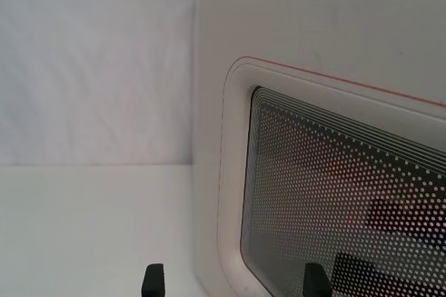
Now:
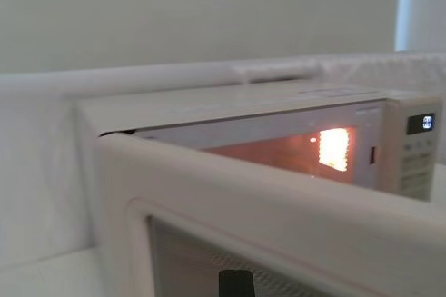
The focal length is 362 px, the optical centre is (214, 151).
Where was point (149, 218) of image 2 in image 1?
[255, 90]
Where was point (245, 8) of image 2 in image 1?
out of view
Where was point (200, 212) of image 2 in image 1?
[331, 61]
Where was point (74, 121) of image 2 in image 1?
[193, 19]
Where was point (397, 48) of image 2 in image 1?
out of view
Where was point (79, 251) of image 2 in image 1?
[177, 164]
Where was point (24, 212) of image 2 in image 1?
[131, 111]
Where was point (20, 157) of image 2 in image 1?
[134, 51]
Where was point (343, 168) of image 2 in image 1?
out of view
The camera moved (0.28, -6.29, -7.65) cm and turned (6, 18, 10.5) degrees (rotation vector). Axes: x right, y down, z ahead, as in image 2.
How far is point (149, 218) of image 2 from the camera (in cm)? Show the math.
Same point in image 1: (255, 90)
Lens distortion: small
Without the rotation = (255, 90) rotated by (-6, -18, -10.5) degrees = (132, 132)
Parallax in y = 132 - 218 = -86 px
Pixels from centre = 132 - 151 = -19 px
Depth = (focal length * move down - pixels from centre * move ahead) / parallax = (362 * (-6.29) - (-19) * (-7.65)) / (-86) = (-2276.98 - 145.35) / (-86) = -2422.33 / (-86) = 28.2 cm
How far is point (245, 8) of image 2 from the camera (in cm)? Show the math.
Same point in image 1: out of view, so can't triangulate
Depth: about 76.3 cm
